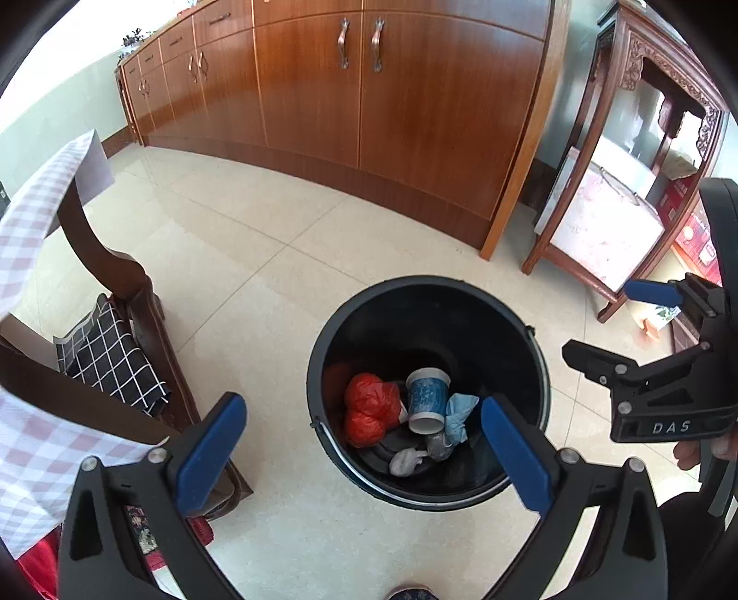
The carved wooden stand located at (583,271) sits 0.55m from the camera.
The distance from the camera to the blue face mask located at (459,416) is 0.37m.
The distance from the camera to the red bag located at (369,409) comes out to 0.36m.
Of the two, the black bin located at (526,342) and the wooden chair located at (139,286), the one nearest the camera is the black bin.
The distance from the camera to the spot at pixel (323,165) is 0.77m.
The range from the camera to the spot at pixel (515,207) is 0.85m.
